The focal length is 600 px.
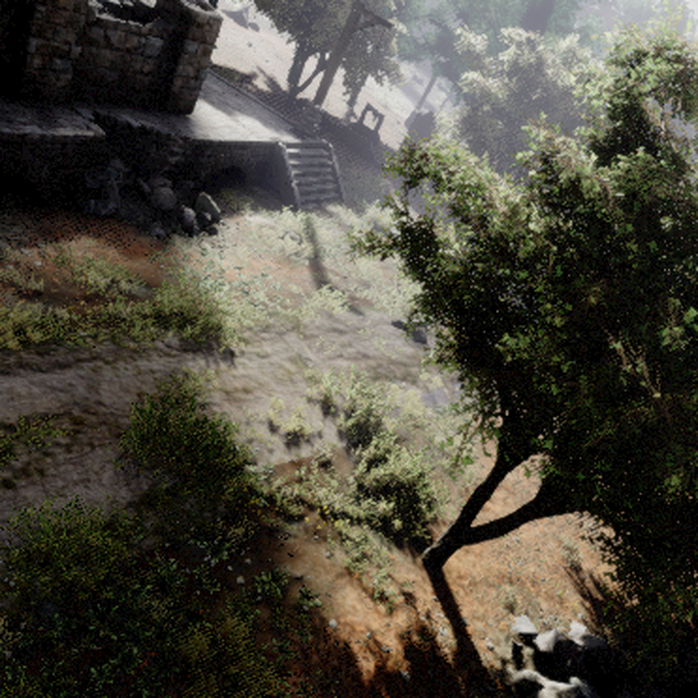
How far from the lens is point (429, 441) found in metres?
12.6

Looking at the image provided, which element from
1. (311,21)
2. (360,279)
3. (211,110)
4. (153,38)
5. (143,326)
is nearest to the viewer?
(143,326)

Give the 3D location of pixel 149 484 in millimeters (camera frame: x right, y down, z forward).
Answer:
(-2688, 1821, 7981)

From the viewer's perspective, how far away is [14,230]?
38.2 ft

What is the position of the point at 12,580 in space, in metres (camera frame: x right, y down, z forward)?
(-3.53, 2.42, 6.17)

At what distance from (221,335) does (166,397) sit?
93.7 inches

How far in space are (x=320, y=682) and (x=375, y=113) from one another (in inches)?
1288

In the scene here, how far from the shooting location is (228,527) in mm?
8216

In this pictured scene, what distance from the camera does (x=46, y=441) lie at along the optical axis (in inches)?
307

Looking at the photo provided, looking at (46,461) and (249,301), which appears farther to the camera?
(249,301)

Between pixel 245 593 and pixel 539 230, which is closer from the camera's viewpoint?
pixel 539 230

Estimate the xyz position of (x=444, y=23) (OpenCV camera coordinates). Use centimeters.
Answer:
(608, -2085, 3893)

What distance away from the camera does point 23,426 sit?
7.80m

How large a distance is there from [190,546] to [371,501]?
3.46m

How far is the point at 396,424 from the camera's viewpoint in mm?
12117

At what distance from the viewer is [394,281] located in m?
19.4

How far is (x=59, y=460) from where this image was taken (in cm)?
762

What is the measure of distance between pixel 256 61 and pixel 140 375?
110 ft

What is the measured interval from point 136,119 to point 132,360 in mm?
8394

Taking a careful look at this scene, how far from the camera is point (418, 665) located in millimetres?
7866

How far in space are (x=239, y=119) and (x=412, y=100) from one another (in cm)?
4115

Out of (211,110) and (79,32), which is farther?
(211,110)

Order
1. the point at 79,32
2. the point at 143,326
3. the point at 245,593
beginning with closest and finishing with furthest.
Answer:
1. the point at 245,593
2. the point at 143,326
3. the point at 79,32
